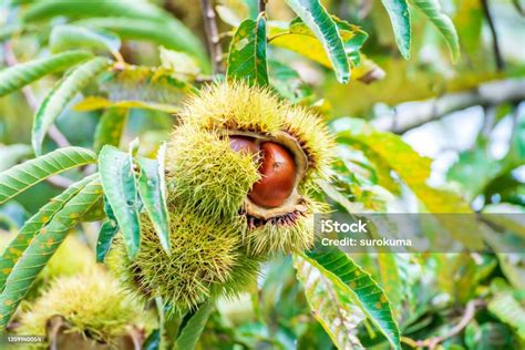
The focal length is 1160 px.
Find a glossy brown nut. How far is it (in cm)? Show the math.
Position in the image: (274, 176)
Endpoints: (268, 207), (280, 145)
Size in pixels = sqrt((280 - 268)^2 + (207 - 145)^2) = 63 px
Physical size ≈ 2.9 cm
Depth = focal length * physical size / size in pixels = 1160 * 2.9 / 63 = 53.4 cm
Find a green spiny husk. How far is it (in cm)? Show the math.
Position in the image: (260, 119)
Endpoints: (194, 95), (333, 145)
Size in pixels = sqrt((333 - 194)^2 + (145 - 95)^2) = 148 px
Physical size ≈ 6.8 cm
Depth = focal length * physical size / size in pixels = 1160 * 6.8 / 148 = 53.3 cm
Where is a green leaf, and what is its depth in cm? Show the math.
Position in the image: (414, 178)
Endpoints: (346, 119), (482, 240)
Size in pixels = sqrt((482 - 346)^2 + (240 - 119)^2) = 182 px
Physical size ≈ 10.4 cm
Depth = focal length * physical size / size in pixels = 1160 * 10.4 / 182 = 66.3 cm
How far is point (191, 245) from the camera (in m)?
0.504
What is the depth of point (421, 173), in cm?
65.8
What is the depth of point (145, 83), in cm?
64.9
